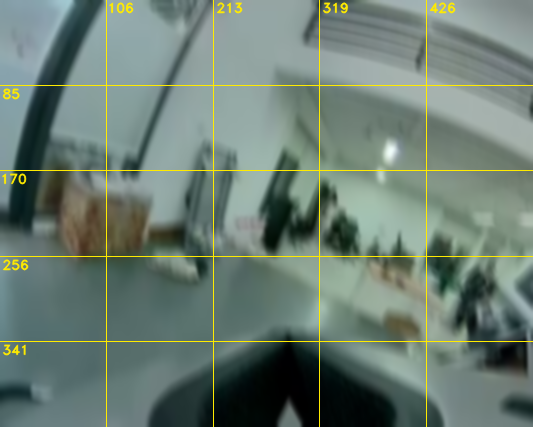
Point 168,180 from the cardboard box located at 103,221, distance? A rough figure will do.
Just about 0.9 meters.

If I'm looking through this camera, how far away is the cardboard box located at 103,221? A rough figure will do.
1.6 meters from the camera.

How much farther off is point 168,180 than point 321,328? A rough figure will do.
That's about 0.3 meters.

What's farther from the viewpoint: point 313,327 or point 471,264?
Point 471,264 is further away.

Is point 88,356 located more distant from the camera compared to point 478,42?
no

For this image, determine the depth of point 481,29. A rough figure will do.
2.1 meters.

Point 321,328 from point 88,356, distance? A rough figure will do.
It's about 1.8 meters.

